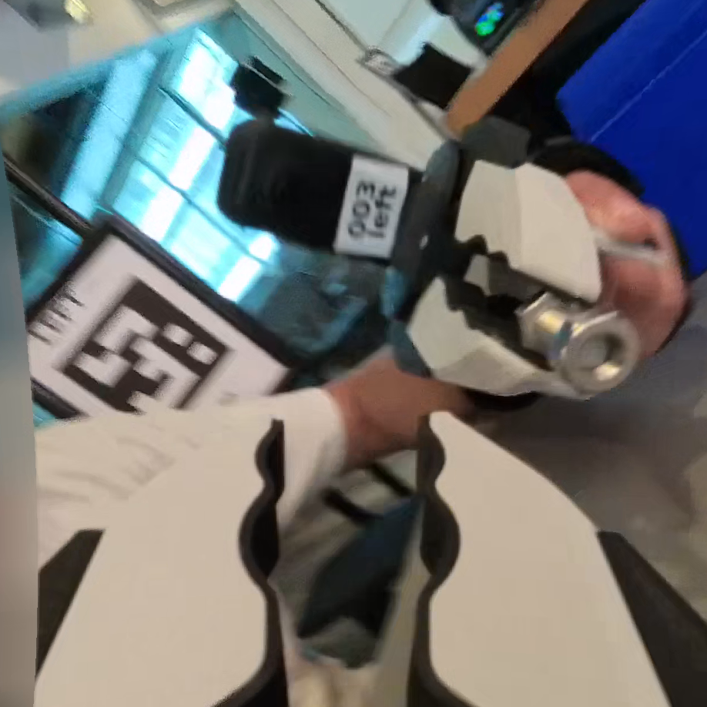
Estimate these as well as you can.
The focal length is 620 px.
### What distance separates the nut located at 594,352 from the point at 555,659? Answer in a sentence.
The nut located at 594,352 and the point at 555,659 sit about 8.6 cm from each other.

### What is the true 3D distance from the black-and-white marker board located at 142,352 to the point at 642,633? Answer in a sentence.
Measured in 3D, the distance from the black-and-white marker board located at 142,352 to the point at 642,633 is 76.4 cm.

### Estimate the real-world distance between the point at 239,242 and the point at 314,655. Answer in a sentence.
A string stretched from the point at 239,242 to the point at 314,655 would measure 476.0 cm.

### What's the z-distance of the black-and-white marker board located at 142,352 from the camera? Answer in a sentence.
Measured from the camera, the black-and-white marker board located at 142,352 is 77.5 cm away.

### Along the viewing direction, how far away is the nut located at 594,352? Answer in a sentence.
The distance from the camera to the nut located at 594,352 is 14.0 cm.

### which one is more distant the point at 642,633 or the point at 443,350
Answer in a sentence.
Of the point at 642,633 and the point at 443,350, the more remote from the camera is the point at 443,350.

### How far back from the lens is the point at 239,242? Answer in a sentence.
The depth at the point at 239,242 is 506.9 cm.

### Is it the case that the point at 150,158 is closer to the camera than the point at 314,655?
No

